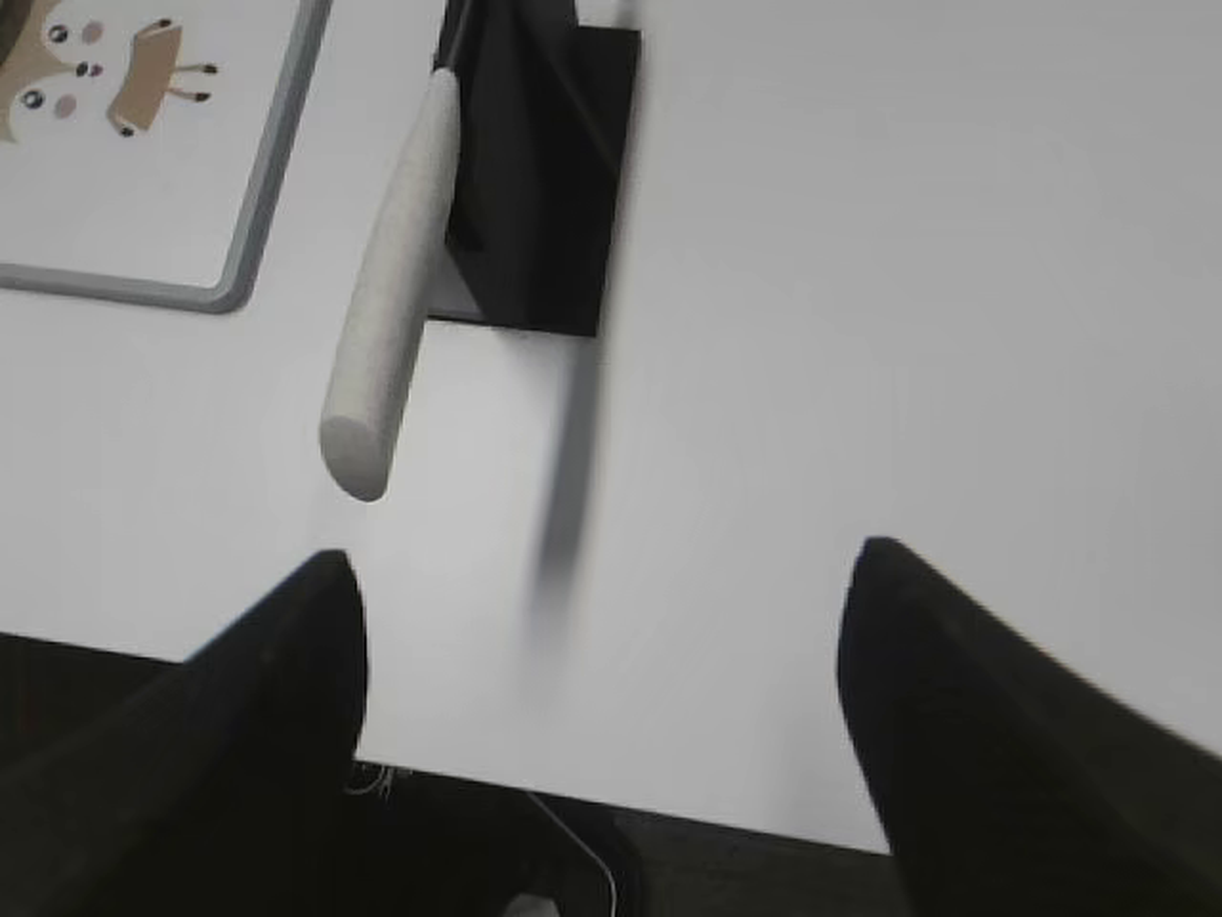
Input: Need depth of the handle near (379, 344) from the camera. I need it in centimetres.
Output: In this image, the depth of the handle near (379, 344) is roughly 25.4 cm.
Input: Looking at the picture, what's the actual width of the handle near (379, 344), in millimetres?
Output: The handle near (379, 344) has a width of 18 mm.
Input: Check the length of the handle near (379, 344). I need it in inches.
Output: The overall length of the handle near (379, 344) works out to 5.2 in.
